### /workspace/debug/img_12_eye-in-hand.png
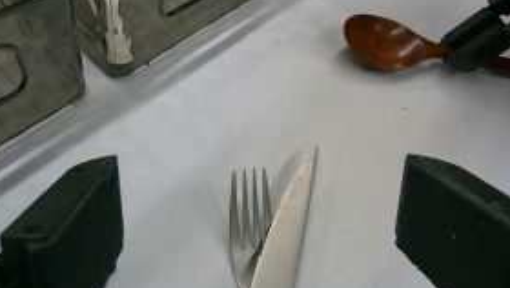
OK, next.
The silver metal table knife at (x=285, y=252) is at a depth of 0.200 m.
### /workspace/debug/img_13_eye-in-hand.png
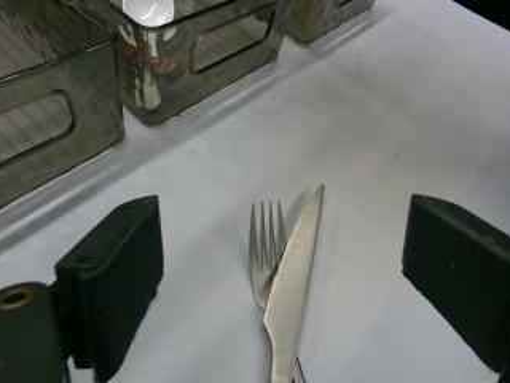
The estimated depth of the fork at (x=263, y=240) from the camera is 0.212 m.
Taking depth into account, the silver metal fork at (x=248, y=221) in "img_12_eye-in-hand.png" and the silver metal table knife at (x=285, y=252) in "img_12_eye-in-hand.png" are 0.024 m apart.
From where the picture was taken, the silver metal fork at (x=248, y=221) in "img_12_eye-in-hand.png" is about 0.207 m away.
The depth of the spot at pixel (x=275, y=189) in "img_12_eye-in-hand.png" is 0.223 m.
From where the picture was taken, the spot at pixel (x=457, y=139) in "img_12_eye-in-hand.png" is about 0.277 m away.
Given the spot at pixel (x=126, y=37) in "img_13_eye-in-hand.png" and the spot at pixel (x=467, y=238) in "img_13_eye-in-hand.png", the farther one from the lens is the spot at pixel (x=126, y=37) in "img_13_eye-in-hand.png".
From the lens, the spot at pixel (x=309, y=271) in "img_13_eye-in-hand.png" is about 0.204 m away.
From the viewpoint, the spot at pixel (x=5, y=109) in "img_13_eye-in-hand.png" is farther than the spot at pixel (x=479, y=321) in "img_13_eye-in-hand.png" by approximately 0.078 m.
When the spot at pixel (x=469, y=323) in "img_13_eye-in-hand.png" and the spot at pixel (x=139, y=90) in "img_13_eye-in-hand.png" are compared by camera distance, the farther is the spot at pixel (x=139, y=90) in "img_13_eye-in-hand.png".
